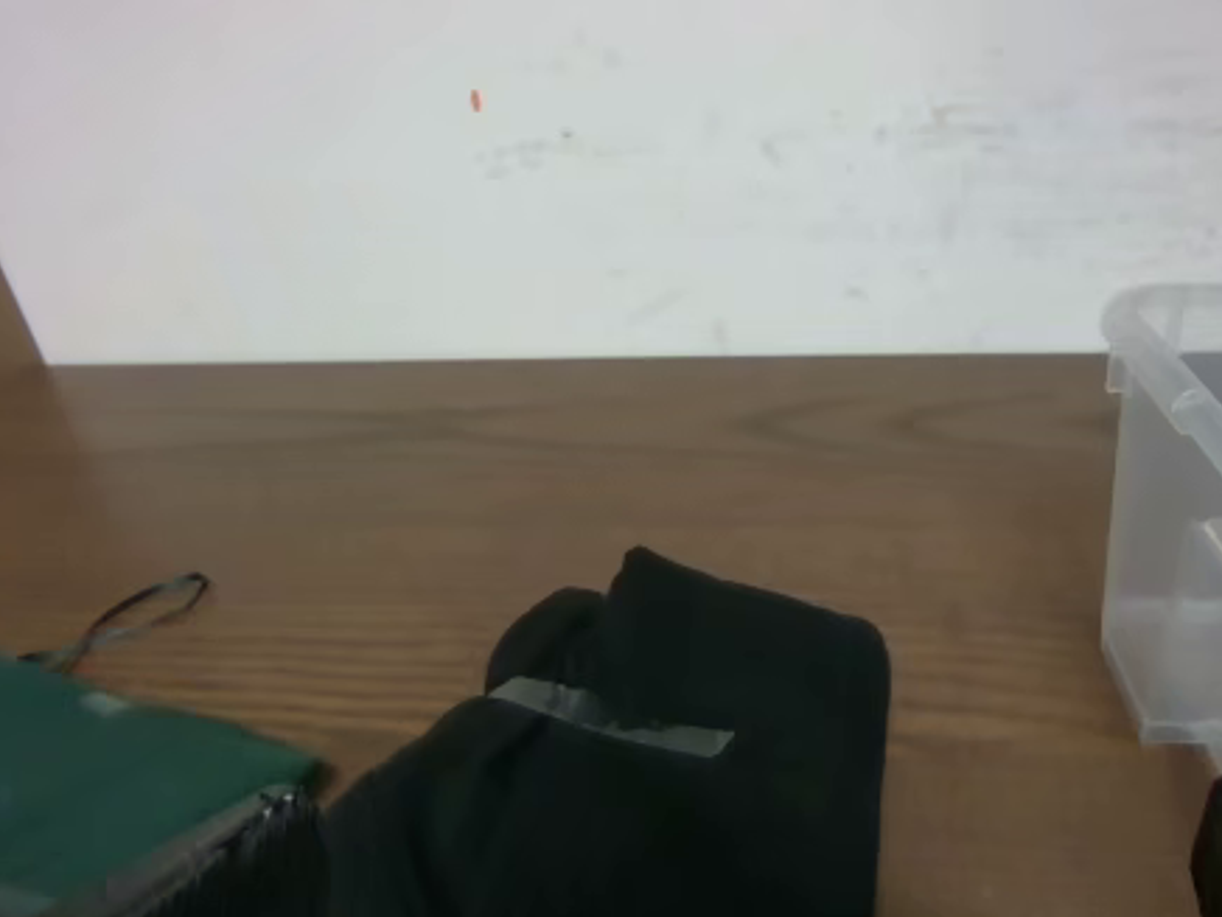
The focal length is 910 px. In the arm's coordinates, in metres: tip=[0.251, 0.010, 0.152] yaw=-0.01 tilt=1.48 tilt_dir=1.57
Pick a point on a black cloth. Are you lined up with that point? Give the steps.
Black cloth: at (575, 867)
Going straight down, the gripper lands: below the picture
Error right in the picture ≈ -0.043 m
Error up in the picture ≈ 0.082 m
Picture right, in the arm's axes = (cos(yaw), sin(yaw)) = (cos(-0.01), sin(-0.01)) = (1.000, -0.010)
Picture up, in the arm's axes = (-sin(yaw), cos(yaw)) = (0.010, 1.000)
Move = error right × picture right + error up × picture up = -0.043 × (1.000, -0.010) + 0.082 × (0.010, 1.000) = (-0.042, 0.082) m
Target = tip + move = (0.251, 0.010) + (-0.042, 0.082) = (0.209, 0.092) m
Length of the move = √((-0.042)² + 0.082²) = 0.092 m
Lined up (within 0.02 m)? 0.092 ≥ 0.02, so no
